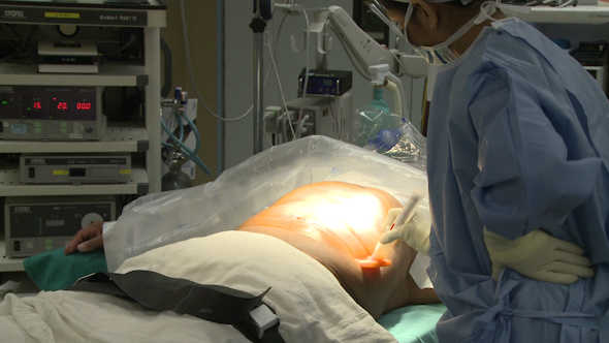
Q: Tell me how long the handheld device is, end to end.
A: about 0.21 m
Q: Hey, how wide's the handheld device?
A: about 0.03 m
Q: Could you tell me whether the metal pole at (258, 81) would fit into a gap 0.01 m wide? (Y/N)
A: N
